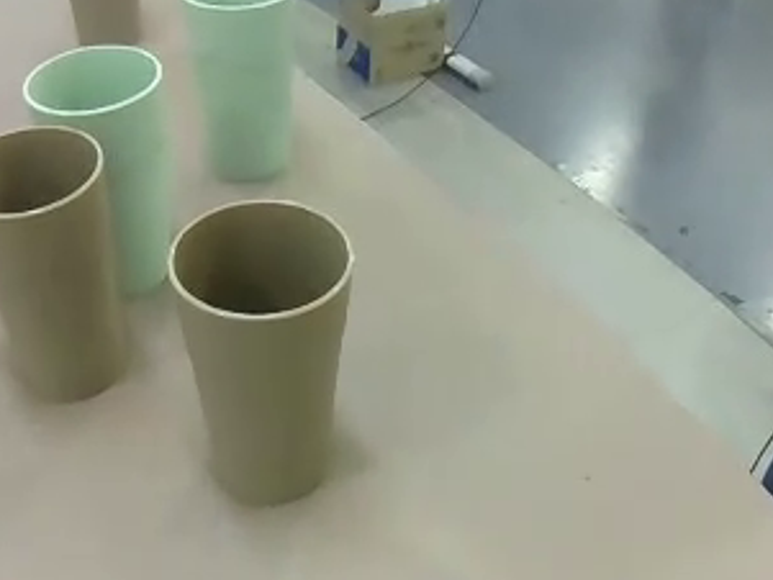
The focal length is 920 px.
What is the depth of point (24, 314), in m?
0.524
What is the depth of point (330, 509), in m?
0.527
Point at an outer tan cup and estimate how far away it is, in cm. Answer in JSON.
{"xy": [21, 173], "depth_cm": 53.1}
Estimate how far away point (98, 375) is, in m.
0.581
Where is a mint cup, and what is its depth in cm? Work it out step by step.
Pixel: (240, 3)
Edge pixels: (196, 71), (291, 71)
Span in the image = 291 - 196 = 95 px
True span ≈ 7.2 cm
Distance from the camera = focal length · true span / span in the image = 920 · 7.2 / 95 = 69.7 cm
